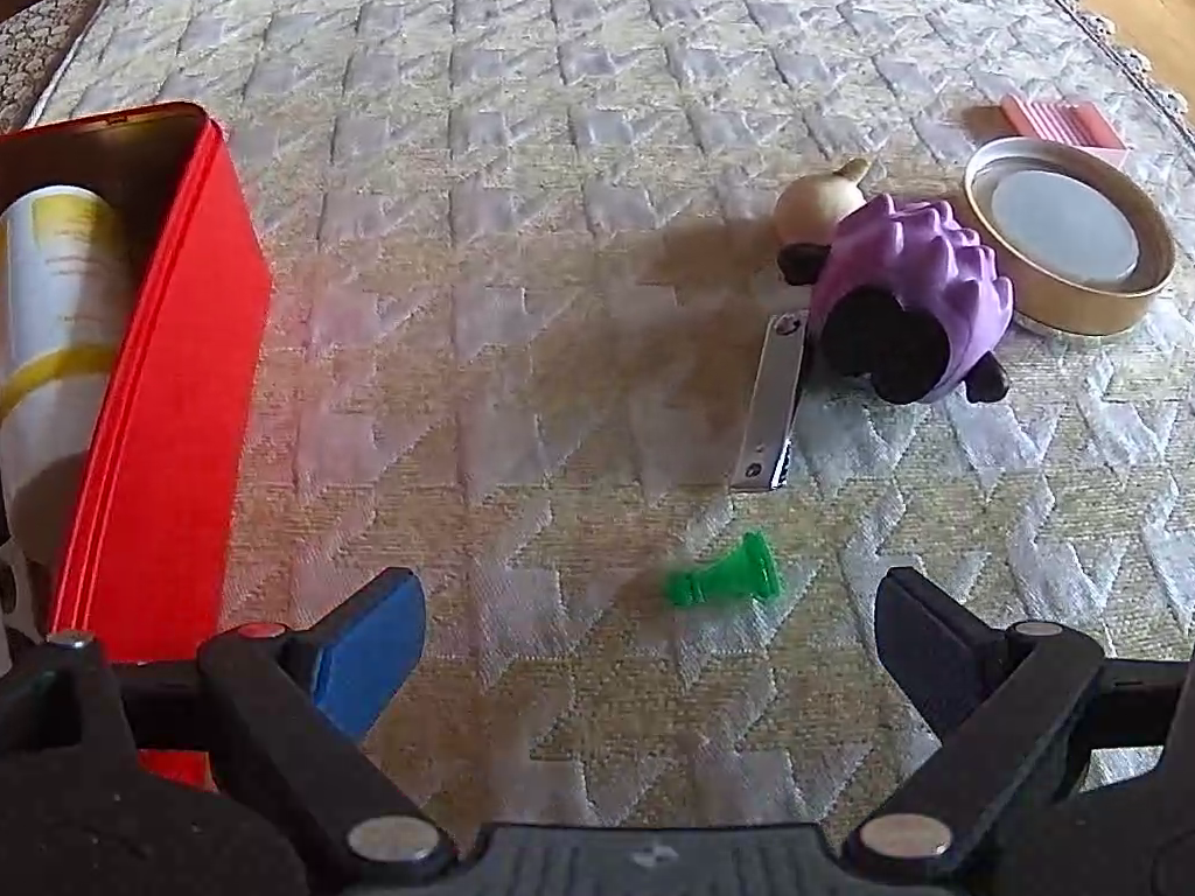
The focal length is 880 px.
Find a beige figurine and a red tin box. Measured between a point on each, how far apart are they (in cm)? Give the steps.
Beige figurine: pixel (819, 200), depth ≈ 24.7 cm
Red tin box: pixel (177, 401), depth ≈ 17.3 cm
Difference across the image ≈ 16.3 cm
Depth difference = 24.7 − 17.3 = 7.4 cm
Straight-line distance = √(difference across the image² + depth difference²) = √(16.3² + 7.4²) = 17.9 cm
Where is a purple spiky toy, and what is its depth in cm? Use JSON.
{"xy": [907, 296], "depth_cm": 20.4}
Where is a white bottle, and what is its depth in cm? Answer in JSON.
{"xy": [55, 320], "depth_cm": 16.9}
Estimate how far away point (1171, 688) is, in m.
0.077
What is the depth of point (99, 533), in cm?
13.2
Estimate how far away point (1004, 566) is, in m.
0.201
